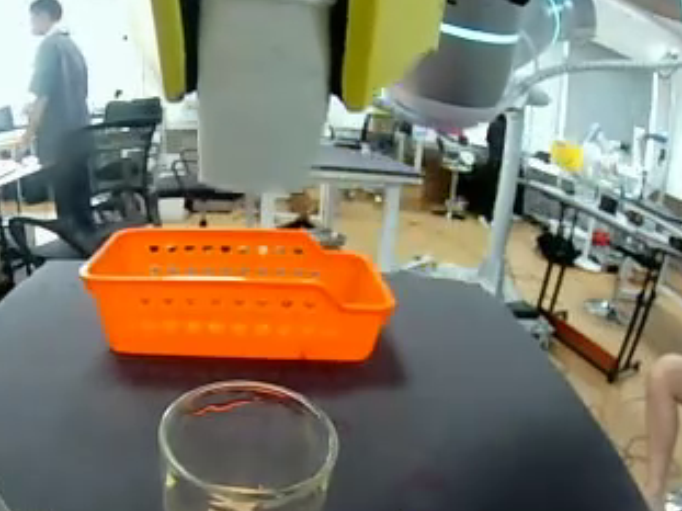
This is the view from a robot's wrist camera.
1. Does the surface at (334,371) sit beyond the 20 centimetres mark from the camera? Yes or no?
Yes.
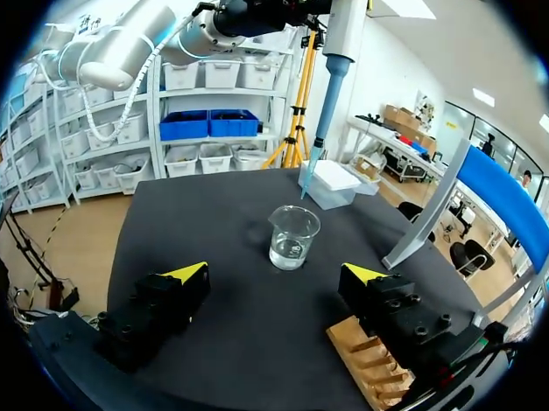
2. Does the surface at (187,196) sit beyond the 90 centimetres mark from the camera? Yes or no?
No.
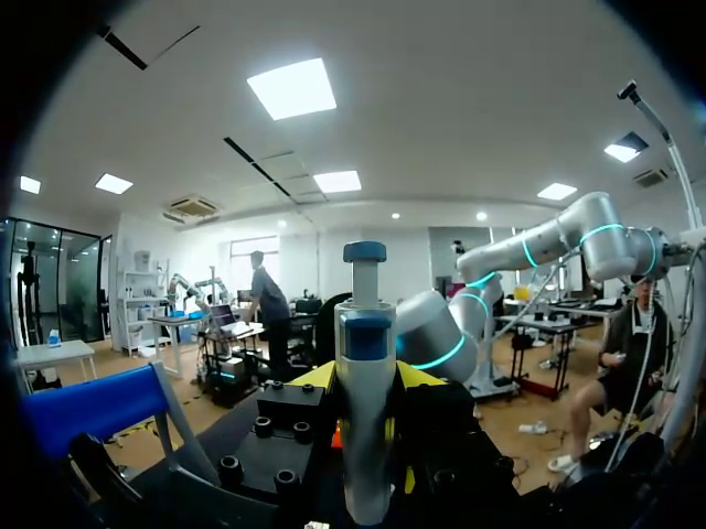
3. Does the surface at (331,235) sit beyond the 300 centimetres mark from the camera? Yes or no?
Yes.
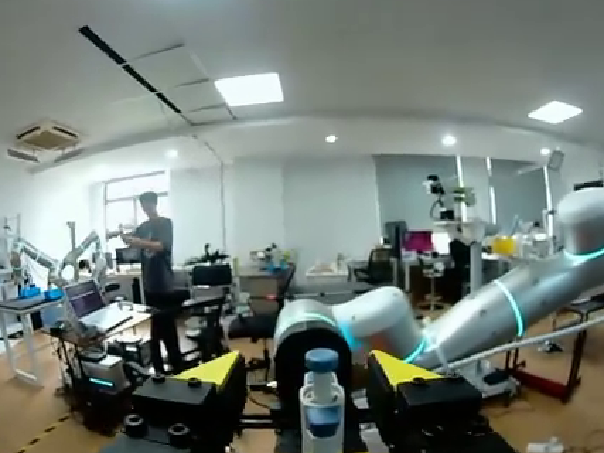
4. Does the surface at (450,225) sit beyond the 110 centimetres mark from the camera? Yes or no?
Yes.
